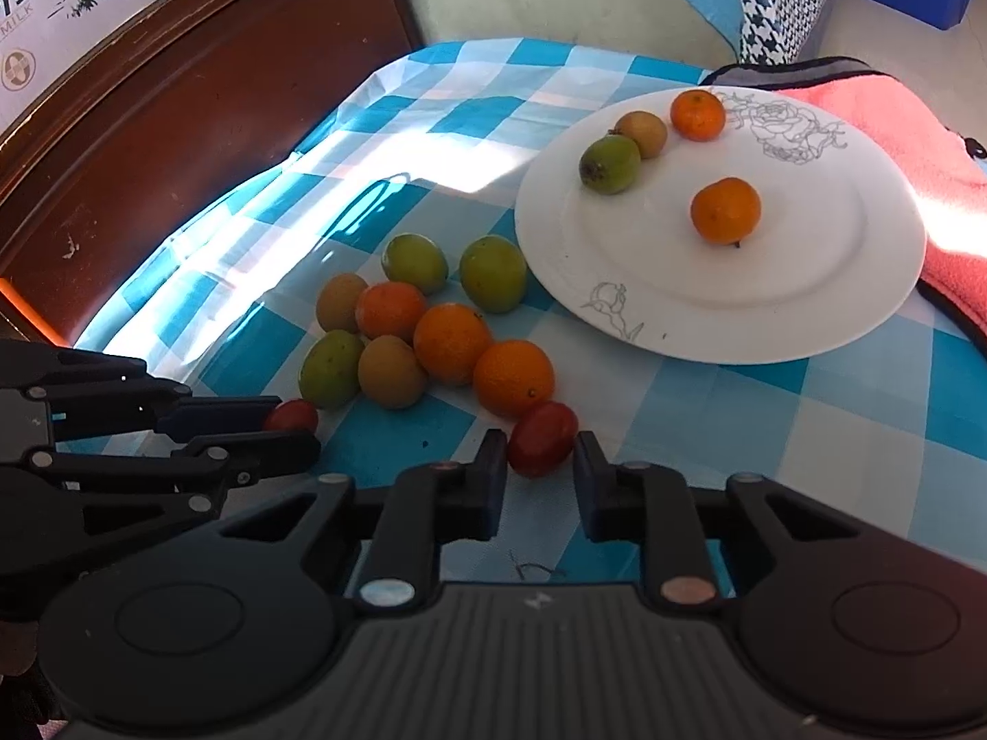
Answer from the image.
Operator: What would you say the width of the green fruit located at (x=492, y=265) is (centimetres)? Just the number.
Robot: 2.8
Operator: Say the depth of the green fruit located at (x=492, y=265). (in centimetres) Just the number.
Robot: 21.0
Operator: From this vantage point, how far off is the orange located at (x=515, y=373) (centimetres)? Just the number.
Robot: 18.0
